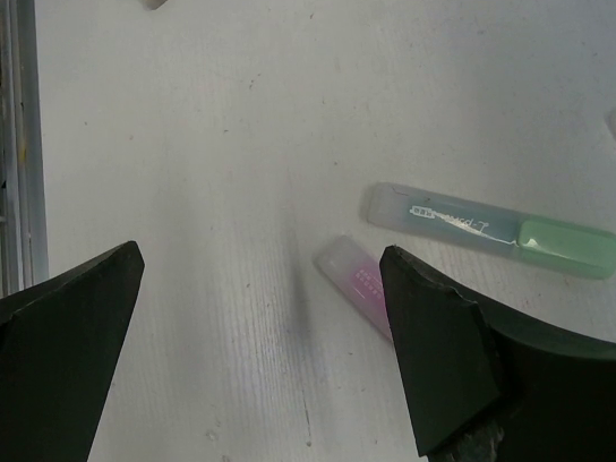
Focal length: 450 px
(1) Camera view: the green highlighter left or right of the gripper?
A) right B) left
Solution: A) right
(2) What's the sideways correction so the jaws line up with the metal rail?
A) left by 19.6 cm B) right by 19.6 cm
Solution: A) left by 19.6 cm
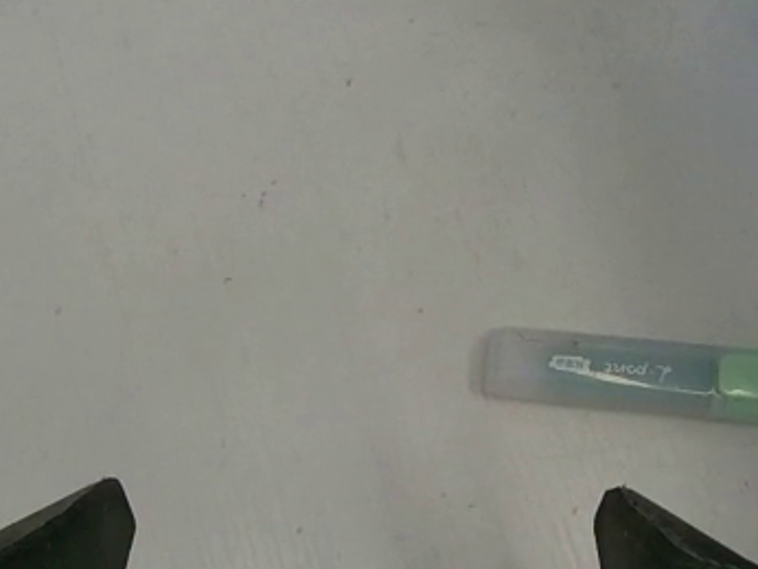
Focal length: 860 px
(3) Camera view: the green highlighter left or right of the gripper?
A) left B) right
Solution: B) right
